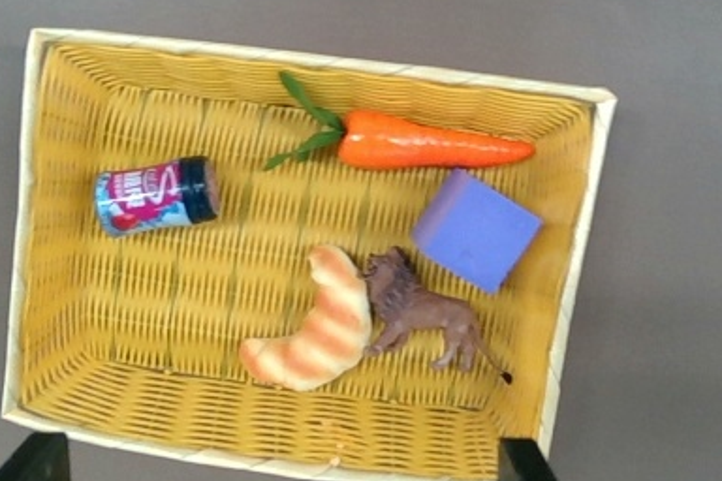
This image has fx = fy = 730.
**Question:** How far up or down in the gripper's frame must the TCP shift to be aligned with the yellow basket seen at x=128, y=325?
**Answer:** 9.3 centimeters down

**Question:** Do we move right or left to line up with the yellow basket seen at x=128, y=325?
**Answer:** left

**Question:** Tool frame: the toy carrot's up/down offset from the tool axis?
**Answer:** 5.3 centimeters up

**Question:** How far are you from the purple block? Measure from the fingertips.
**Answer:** 34.3 centimeters

